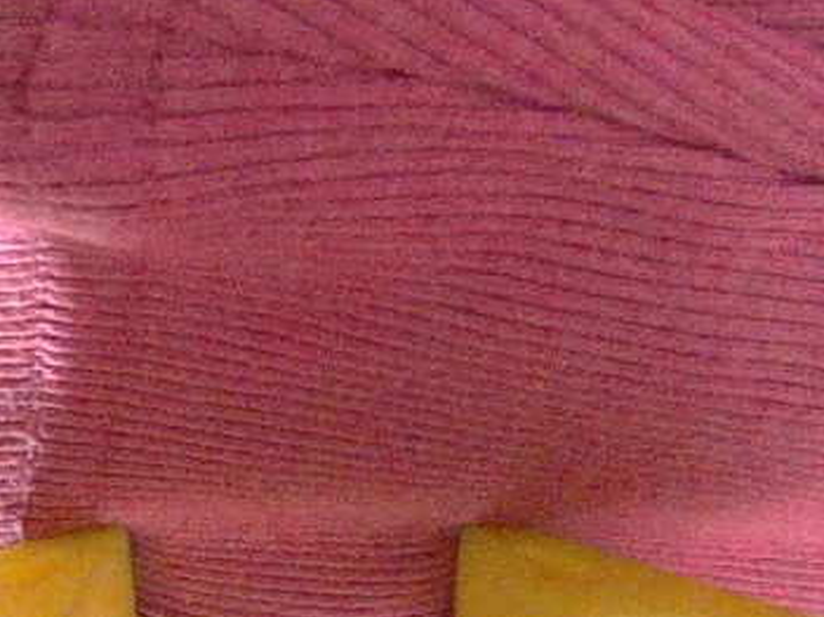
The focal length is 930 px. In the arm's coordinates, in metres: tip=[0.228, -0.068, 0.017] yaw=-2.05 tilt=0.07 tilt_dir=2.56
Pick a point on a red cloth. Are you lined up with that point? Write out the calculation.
Red cloth: pixel (410, 95)
Going straight down, the gripper lands at: (293, 571)
Gap right in the image ~ 0.008 m
Gap up in the image ~ 0.052 m
Image right, in the arm's axes = (cos(yaw), sin(yaw)) = (cos(-2.05), sin(-2.05)) = (-0.461, -0.887)
Image up, in the arm's axes = (-sin(yaw), cos(yaw)) = (0.887, -0.461)
Move = gap right * image right + gap up * image up = 0.008 * (-0.461, -0.887) + 0.052 * (0.887, -0.461) = (0.042, -0.031) m
Target = tip + move = (0.228, -0.068) + (0.042, -0.031) = (0.270, -0.099) m
Distance to move = sqrt(0.042**2 + (-0.031)**2) = 0.052 m
Lined up (within 0.02 m)? 0.052 >= 0.02, so no
